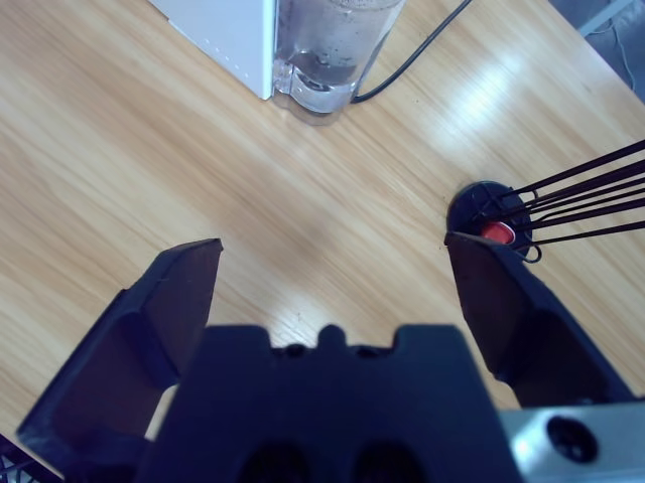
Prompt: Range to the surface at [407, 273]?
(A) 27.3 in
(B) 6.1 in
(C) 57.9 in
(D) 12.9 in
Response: D

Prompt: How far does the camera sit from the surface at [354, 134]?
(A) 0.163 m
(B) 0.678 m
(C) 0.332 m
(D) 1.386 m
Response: C

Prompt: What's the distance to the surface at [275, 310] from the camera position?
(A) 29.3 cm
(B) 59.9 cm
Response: A

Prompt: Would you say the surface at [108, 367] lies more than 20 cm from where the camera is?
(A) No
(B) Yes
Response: A

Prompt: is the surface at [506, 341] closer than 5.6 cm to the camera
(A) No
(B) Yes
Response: A

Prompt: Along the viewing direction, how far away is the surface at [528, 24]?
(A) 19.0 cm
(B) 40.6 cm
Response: B

